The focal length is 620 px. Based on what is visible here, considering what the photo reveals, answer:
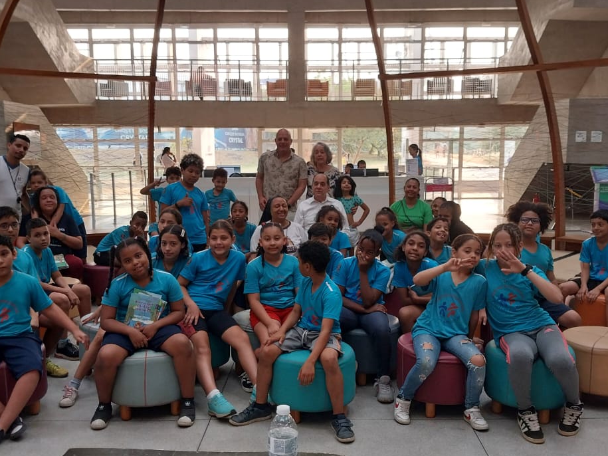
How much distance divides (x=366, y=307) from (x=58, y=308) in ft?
6.59

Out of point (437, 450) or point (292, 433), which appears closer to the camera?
point (292, 433)

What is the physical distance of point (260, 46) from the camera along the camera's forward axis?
1936 cm

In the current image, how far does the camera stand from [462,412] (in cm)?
383

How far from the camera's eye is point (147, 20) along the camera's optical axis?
18671mm

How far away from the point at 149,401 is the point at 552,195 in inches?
346

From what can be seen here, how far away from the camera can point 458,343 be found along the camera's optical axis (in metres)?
3.71

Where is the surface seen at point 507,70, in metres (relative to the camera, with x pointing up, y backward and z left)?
(1.82, -7.05, -2.35)

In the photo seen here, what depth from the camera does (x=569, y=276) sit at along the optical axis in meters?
6.18

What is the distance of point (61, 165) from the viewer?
30.7 ft

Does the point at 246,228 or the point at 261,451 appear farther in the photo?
the point at 246,228

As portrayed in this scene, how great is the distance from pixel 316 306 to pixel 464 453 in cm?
119

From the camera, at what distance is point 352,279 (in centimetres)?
436

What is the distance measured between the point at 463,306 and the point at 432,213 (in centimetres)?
304

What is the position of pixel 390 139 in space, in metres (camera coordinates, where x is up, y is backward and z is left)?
(1.20, -8.28, -1.17)

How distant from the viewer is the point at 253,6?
1716 centimetres

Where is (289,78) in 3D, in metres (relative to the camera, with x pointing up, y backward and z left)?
(4.11, -17.02, 0.40)

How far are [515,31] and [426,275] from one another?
55.8ft

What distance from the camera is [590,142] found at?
12.9 meters

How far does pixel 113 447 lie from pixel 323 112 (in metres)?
14.2

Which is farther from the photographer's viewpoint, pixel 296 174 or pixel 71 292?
pixel 296 174

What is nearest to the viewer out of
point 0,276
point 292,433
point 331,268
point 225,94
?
point 292,433

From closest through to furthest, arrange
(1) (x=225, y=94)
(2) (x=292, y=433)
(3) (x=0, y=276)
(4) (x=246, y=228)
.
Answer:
(2) (x=292, y=433)
(3) (x=0, y=276)
(4) (x=246, y=228)
(1) (x=225, y=94)
